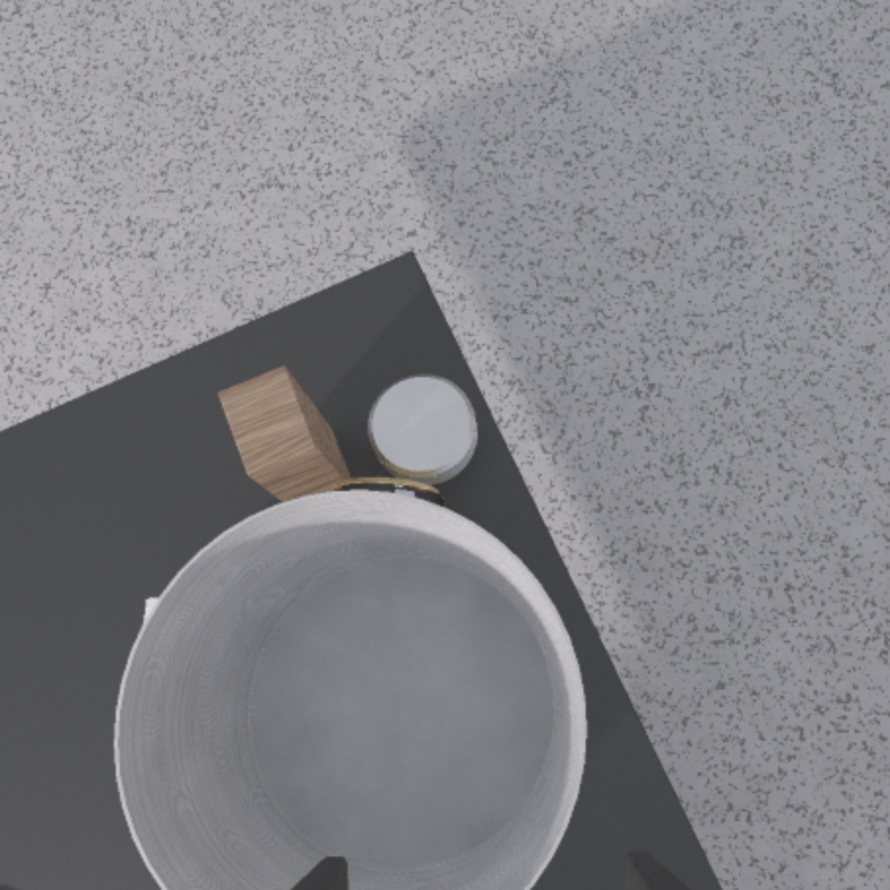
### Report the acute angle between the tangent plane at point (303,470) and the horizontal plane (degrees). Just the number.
90

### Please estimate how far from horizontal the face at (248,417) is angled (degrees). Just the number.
0

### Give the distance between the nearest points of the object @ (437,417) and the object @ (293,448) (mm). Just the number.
27

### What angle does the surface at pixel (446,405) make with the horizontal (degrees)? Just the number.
0

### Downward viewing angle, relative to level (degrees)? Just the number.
72

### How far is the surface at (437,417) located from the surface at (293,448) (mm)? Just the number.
144

